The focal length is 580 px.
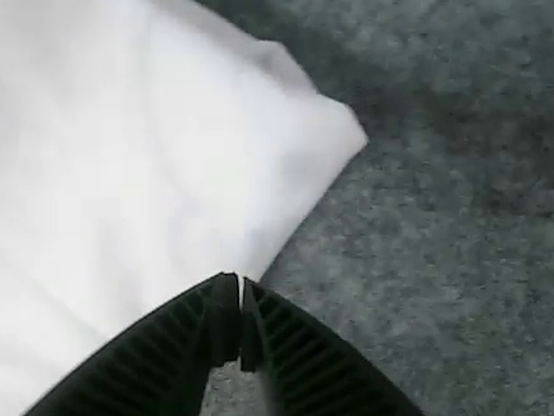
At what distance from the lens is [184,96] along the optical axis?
0.17m

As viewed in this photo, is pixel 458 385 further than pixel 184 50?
Yes

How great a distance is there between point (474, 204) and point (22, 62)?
5.96 inches

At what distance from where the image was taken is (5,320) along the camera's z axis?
204 millimetres

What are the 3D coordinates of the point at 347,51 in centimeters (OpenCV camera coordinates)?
(2.2, -4.8, 17.6)

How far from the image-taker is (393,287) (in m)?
0.21

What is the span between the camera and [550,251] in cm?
20.2

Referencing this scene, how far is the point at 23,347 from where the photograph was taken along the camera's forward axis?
0.679ft

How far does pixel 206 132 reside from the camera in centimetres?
17.6

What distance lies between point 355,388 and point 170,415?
0.03m

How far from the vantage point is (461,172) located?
191 mm

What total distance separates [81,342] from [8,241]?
1.71 inches

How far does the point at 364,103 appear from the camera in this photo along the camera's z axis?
18.2 centimetres

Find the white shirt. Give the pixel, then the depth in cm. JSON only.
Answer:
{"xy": [49, 135], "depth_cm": 18.3}

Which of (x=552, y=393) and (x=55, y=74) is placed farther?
(x=552, y=393)

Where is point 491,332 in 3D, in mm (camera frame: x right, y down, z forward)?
(79, 46, 213)

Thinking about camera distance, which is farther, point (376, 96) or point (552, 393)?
point (552, 393)
